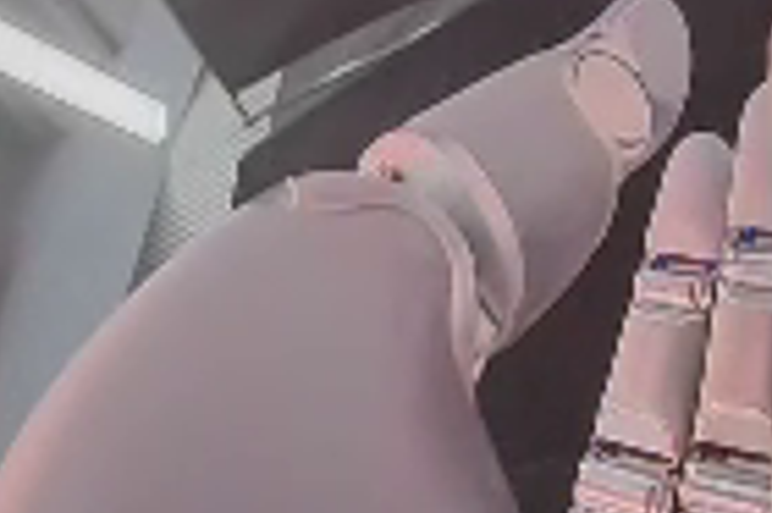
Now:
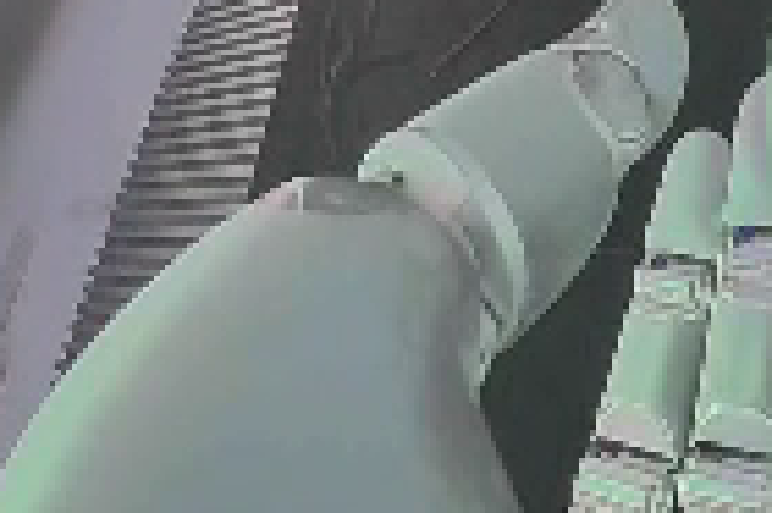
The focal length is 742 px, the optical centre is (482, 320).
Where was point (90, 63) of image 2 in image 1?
[20, 406]
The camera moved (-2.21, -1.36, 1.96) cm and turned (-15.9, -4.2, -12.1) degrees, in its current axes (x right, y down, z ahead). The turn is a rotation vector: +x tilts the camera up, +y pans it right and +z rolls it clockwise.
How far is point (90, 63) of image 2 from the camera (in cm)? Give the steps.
In image 1: (20, 406)
Lens distortion: too large to triangulate
Depth ≈ 163.7 cm
